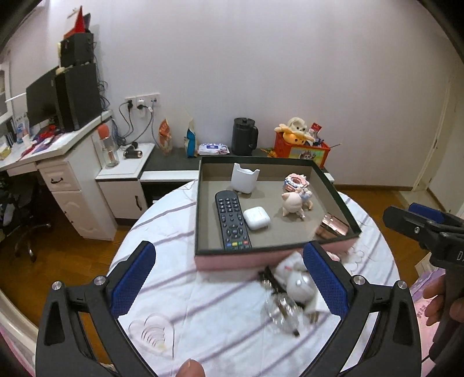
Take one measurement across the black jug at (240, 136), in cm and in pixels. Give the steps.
True size ~ 15.6 cm
Opposite edges: (232, 135), (257, 138)
Size in pixels = sqrt((257 - 232)**2 + (138 - 135)**2) = 25 px
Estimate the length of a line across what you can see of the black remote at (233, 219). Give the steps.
True size ~ 4.1 cm
Opposite edges: (219, 223), (243, 218)
Size in pixels = sqrt((243 - 219)**2 + (223 - 218)**2) = 25 px
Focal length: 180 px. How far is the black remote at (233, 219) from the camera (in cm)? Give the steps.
Distance from the camera = focal length * true size / size in pixels = 180 * 4.1 / 25 = 29.5 cm
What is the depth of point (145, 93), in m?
0.92
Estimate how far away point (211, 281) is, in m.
0.24
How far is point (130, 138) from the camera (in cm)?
109.5
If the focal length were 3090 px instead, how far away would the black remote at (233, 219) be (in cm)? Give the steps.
Distance from the camera = focal length * true size / size in pixels = 3090 * 4.1 / 25 = 506.8 cm
